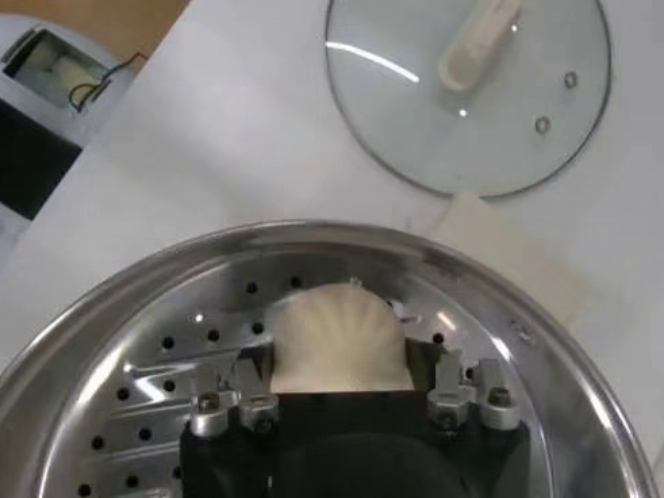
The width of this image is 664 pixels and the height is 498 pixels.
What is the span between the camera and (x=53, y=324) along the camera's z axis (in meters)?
0.172

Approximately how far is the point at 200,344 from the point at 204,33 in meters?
0.302

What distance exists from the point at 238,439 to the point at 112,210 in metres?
0.309

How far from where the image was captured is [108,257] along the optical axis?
0.384m

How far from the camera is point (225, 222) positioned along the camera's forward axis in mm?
395

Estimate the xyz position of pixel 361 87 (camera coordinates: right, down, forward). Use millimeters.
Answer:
(27, -150, 416)

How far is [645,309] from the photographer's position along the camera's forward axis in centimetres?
42.3

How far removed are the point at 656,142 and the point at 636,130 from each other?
0.024 metres

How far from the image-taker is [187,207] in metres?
0.394

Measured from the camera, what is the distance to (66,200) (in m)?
0.384

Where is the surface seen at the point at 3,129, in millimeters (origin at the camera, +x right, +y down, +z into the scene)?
(-558, -203, 750)

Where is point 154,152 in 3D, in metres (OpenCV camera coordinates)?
(-0.157, -0.086, 0.395)

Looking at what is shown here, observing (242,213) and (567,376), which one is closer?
(567,376)

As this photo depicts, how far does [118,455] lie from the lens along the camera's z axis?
0.235 m

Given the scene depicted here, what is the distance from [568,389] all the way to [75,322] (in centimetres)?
23.8

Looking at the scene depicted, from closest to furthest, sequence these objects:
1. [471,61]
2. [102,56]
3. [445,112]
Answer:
[471,61], [445,112], [102,56]

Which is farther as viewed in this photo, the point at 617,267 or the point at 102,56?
the point at 102,56

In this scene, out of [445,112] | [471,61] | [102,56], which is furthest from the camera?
[102,56]

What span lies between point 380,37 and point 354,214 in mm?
171

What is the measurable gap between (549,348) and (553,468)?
70mm

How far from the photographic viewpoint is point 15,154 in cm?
77.9

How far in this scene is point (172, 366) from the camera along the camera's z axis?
243 mm

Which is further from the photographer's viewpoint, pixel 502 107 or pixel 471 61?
pixel 502 107
